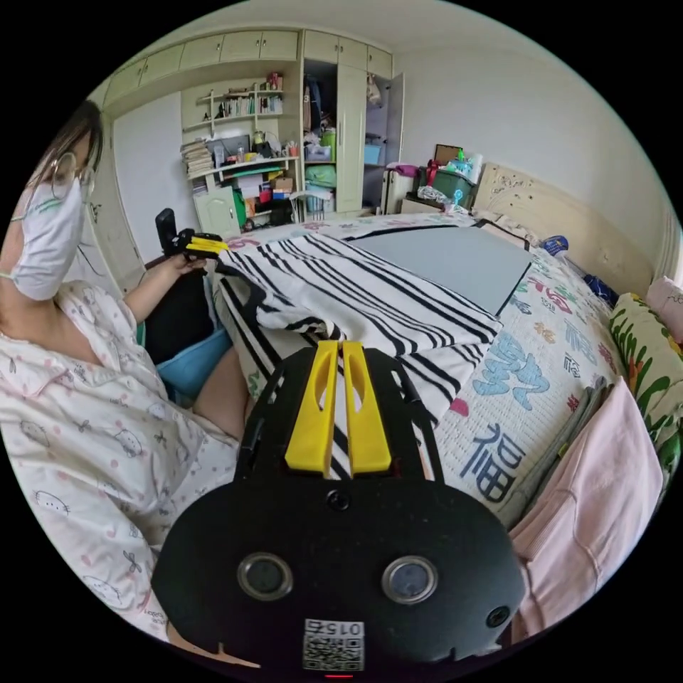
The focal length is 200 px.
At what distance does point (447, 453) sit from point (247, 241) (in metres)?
1.116

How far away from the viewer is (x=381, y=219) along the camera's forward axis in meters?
1.225

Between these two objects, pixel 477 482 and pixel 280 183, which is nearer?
pixel 477 482

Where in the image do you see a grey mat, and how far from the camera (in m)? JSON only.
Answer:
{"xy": [462, 260], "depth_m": 0.693}

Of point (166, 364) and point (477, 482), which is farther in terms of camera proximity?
point (166, 364)

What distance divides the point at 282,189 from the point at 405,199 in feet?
6.447

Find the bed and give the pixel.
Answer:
[526,370]

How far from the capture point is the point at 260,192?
105.79 inches

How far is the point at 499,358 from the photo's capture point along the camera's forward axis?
1.297ft

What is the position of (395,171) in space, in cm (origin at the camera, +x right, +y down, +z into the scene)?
(89.7, -278.3, 238.6)

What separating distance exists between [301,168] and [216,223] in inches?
62.70

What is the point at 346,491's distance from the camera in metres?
0.048

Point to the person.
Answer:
(85, 427)

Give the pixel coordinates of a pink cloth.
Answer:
(590, 498)

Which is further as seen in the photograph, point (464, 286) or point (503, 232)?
point (503, 232)

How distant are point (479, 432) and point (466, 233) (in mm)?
1475

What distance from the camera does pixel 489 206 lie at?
1935 mm

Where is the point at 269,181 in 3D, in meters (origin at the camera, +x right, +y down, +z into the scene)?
(-1.199, -2.849, 2.652)

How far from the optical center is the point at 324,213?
3238 millimetres

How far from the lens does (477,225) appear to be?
154.5 cm

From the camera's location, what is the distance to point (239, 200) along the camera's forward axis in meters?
2.505
